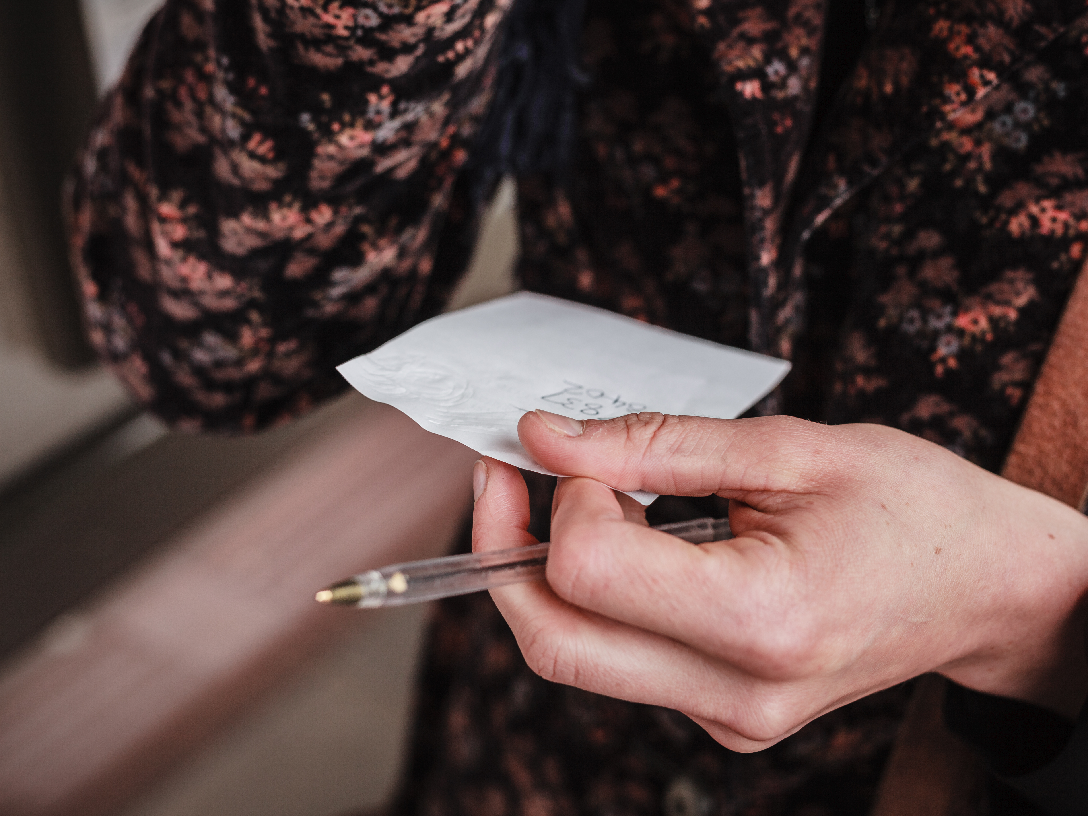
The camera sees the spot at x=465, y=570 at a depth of 23.2 centimetres.
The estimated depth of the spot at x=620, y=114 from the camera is 36.4 centimetres.
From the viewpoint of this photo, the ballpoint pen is 23.5 centimetres away.
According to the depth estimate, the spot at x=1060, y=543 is 27.9 centimetres from the camera.
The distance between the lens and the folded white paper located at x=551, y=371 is 29.7 centimetres.
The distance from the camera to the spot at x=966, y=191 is 31.2 centimetres.
